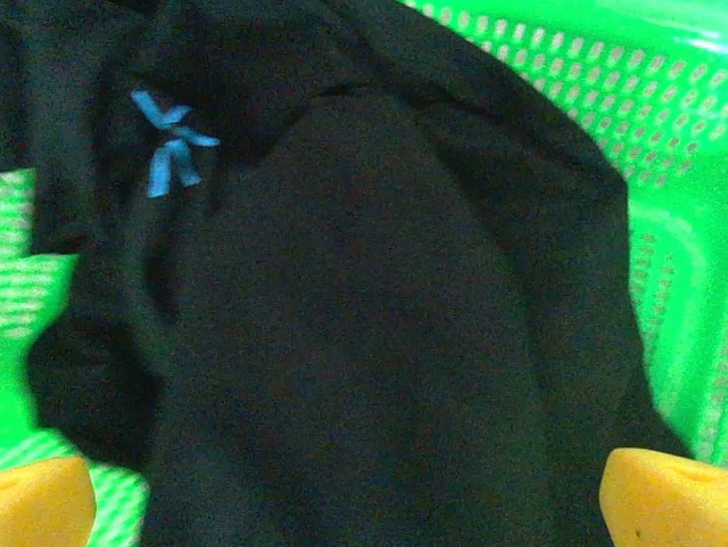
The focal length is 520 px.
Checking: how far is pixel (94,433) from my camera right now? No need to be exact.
Approximately 23cm.
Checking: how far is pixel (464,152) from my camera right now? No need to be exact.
Approximately 22cm.
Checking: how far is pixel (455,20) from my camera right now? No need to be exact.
Approximately 20cm.
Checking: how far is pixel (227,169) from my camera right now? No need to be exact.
Approximately 22cm.
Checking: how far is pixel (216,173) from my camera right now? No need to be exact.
Approximately 22cm.
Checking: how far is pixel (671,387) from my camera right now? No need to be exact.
Approximately 23cm.
